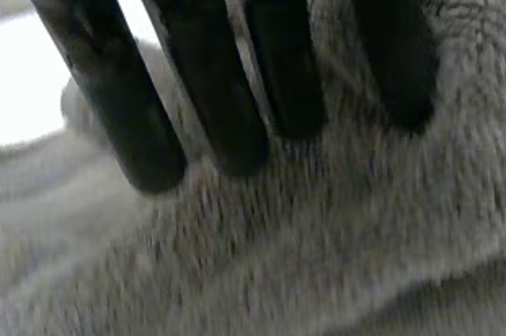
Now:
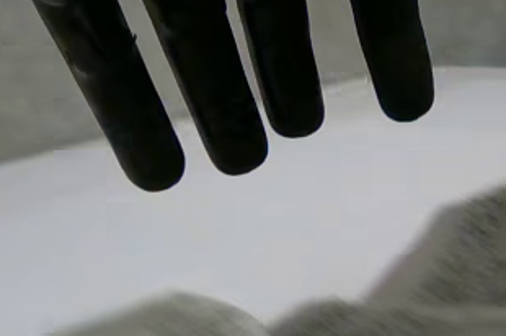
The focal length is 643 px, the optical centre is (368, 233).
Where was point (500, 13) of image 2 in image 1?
out of view
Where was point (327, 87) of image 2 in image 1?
out of view
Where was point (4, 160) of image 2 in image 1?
out of view
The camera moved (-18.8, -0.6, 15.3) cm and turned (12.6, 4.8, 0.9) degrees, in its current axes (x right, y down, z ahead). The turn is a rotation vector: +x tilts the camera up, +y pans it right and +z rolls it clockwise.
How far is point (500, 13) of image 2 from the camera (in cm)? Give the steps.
In image 1: out of view, so can't triangulate
Depth ≈ 104.9 cm
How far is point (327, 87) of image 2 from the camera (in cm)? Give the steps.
In image 1: out of view, so can't triangulate
Depth ≈ 79.0 cm
